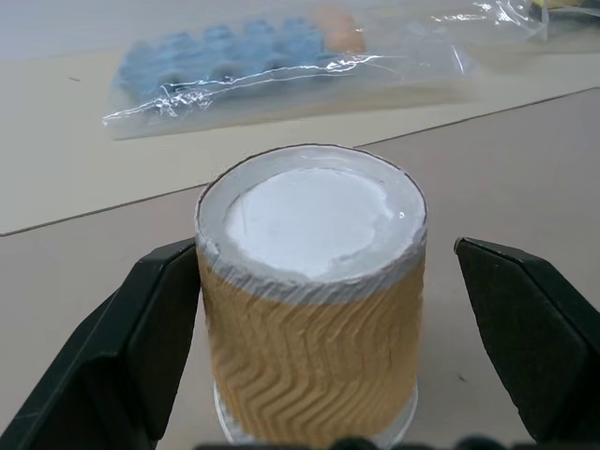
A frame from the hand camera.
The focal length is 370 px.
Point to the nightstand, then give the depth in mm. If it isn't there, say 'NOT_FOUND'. NOT_FOUND
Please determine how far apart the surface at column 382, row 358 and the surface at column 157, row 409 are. ~48 millimeters
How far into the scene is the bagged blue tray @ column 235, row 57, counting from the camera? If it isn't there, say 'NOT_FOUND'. ~324 millimeters
